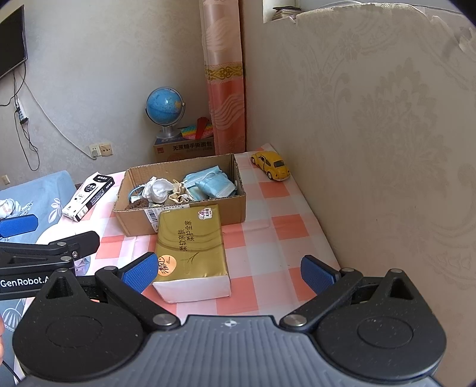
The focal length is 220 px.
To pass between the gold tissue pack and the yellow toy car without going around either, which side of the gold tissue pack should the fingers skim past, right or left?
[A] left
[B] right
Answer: B
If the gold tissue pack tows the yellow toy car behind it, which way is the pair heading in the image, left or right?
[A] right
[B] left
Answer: B
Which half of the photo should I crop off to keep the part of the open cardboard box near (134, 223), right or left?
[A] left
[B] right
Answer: B
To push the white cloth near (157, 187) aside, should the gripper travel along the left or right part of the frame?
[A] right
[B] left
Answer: B
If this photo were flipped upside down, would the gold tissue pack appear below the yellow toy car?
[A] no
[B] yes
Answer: A
